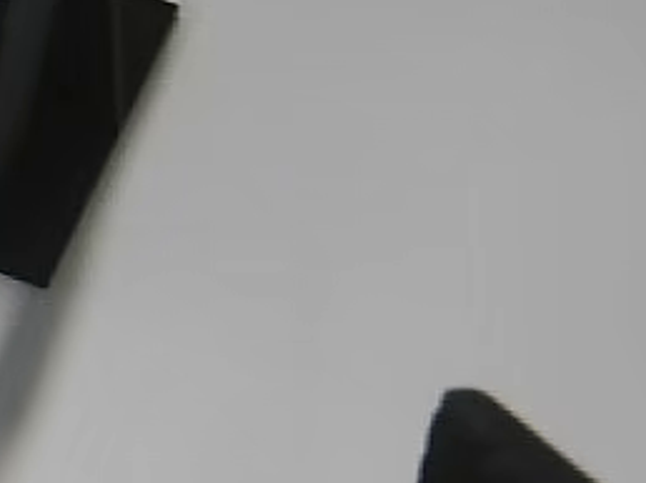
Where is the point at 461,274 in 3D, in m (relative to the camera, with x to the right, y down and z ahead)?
(0.050, 0.012, 0.464)

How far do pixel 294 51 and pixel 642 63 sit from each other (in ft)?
0.53

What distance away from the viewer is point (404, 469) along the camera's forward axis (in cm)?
40.6

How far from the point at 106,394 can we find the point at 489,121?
0.21m

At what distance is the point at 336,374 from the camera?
420 millimetres

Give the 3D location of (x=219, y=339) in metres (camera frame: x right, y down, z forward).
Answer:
(-0.035, 0.033, 0.414)

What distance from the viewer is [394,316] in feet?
1.45

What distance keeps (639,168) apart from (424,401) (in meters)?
0.16

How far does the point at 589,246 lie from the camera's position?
49.2cm

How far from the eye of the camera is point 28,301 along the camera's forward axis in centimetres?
40.0

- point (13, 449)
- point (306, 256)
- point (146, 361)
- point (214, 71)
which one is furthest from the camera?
point (214, 71)

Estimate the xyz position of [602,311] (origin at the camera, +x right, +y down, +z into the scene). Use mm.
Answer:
(101, 26, 473)

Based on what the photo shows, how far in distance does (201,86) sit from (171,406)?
5.76 inches

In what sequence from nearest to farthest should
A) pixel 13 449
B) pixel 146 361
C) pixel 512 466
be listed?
pixel 512 466 → pixel 13 449 → pixel 146 361

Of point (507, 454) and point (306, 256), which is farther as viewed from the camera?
point (306, 256)

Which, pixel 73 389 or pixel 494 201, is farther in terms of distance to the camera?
pixel 494 201

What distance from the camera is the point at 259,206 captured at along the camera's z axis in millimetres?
455

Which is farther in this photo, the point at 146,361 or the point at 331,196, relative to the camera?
the point at 331,196

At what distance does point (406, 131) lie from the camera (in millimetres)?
501

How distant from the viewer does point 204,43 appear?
498 millimetres

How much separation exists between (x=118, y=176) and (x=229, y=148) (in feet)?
0.15

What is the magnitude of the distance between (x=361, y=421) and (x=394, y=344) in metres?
0.04

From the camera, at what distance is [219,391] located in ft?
1.32
